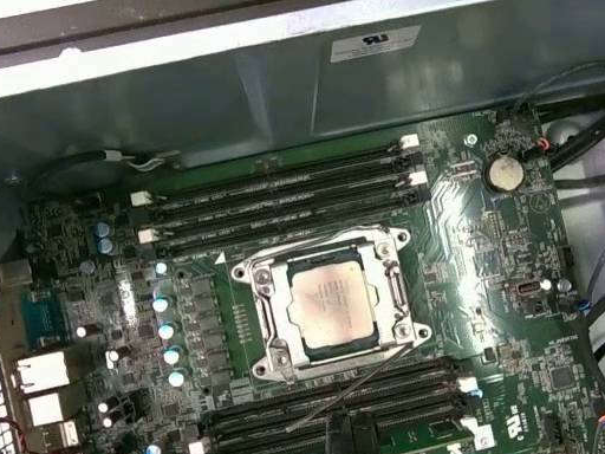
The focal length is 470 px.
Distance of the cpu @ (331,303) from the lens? Around 257 millimetres
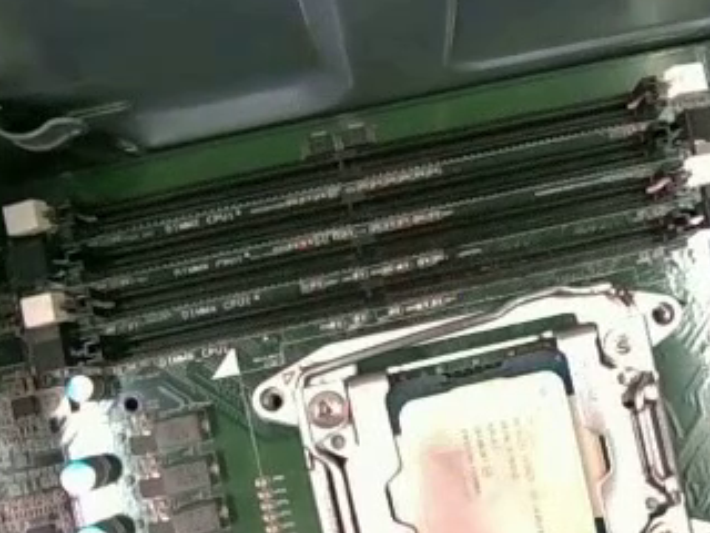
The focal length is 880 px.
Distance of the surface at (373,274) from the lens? Around 209 millimetres
